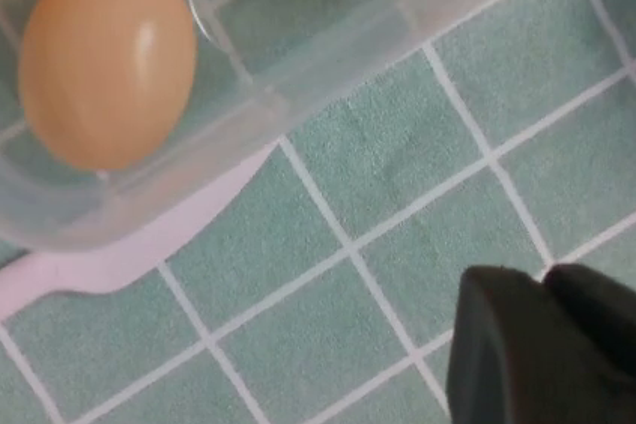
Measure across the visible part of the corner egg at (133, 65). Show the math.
Actual size: about 4.1 cm
Edge pixels: (22, 48), (194, 75)
Size in pixels = sqrt((194 - 22)^2 + (75 - 48)^2) = 174 px
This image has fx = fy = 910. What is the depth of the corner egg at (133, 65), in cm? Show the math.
Distance from the camera = focal length * actual size / size in pixels = 910 * 4.1 / 174 = 21.4 cm
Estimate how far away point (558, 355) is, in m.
0.088
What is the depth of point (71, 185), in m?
0.260
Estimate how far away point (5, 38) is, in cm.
24.3
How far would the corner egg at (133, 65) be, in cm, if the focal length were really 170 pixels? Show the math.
Distance from the camera = focal length * actual size / size in pixels = 170 * 4.1 / 174 = 4.0 cm
